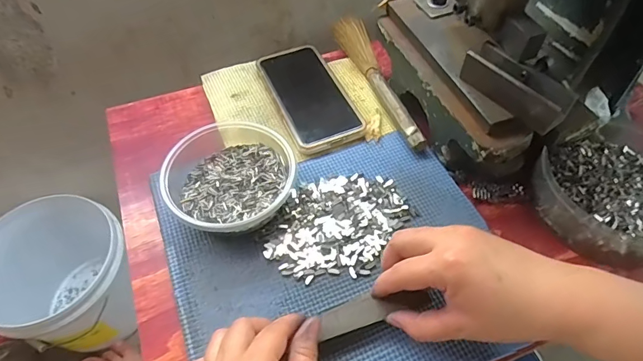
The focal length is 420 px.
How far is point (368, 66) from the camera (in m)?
0.473
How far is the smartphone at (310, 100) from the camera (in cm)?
47.1
